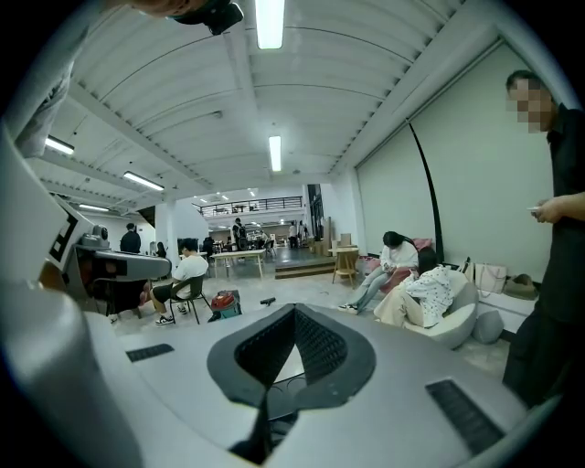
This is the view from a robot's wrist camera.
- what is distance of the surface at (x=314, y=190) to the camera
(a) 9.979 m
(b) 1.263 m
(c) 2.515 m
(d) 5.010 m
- (d)
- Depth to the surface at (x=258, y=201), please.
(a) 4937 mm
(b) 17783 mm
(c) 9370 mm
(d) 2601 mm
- (a)
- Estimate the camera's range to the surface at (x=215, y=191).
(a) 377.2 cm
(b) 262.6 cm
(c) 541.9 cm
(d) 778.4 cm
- (a)
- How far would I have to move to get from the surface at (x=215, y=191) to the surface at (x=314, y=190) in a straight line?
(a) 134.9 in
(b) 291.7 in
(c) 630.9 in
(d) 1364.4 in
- (a)
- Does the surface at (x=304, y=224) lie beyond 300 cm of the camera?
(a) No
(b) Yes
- (b)
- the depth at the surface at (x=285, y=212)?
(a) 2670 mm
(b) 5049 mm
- (b)
